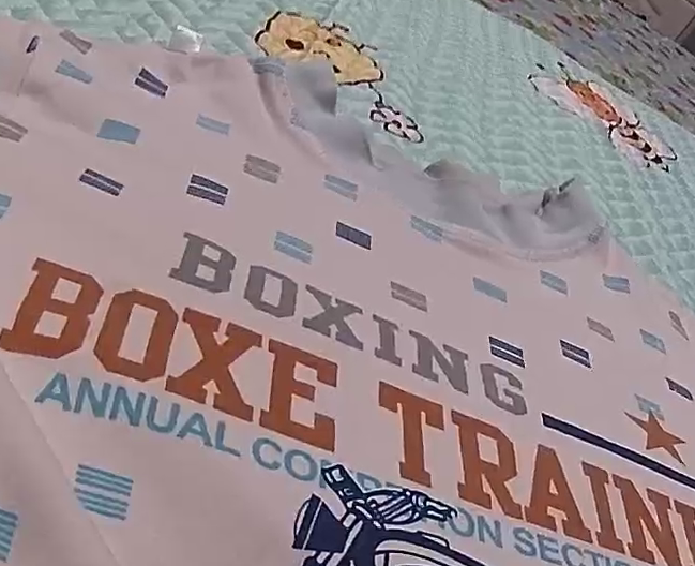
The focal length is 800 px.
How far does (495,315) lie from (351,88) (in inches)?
6.95

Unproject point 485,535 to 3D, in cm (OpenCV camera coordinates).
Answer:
(3.4, 6.3, 19.3)

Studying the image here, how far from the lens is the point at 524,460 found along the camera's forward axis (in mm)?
224

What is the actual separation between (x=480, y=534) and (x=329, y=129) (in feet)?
0.609

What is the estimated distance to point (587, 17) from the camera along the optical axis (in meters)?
1.112

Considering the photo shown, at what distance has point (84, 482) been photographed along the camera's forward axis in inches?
6.04

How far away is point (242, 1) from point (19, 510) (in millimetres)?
360

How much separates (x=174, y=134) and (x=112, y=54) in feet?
0.189

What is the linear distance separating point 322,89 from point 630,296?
166mm

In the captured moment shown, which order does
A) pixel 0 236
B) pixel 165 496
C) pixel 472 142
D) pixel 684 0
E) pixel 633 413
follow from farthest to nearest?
pixel 684 0 > pixel 472 142 > pixel 633 413 > pixel 0 236 > pixel 165 496

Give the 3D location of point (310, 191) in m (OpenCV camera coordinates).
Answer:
(-0.014, -0.033, 0.286)

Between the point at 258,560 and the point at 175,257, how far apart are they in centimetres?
9.5

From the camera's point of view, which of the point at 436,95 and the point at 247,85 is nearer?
the point at 247,85

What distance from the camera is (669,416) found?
28.7 cm

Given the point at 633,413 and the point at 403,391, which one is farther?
the point at 633,413

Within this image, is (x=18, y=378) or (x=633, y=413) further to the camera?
(x=633, y=413)

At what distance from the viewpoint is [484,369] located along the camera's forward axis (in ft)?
0.821

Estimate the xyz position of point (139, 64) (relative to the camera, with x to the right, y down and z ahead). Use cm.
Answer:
(-8.3, -8.8, 30.3)

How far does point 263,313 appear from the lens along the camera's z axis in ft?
0.726

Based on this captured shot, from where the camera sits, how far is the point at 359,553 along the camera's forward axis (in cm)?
17.1

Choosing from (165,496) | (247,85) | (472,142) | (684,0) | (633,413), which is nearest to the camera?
(165,496)

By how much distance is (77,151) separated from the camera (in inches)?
9.45

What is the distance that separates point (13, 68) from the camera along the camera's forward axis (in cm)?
26.0
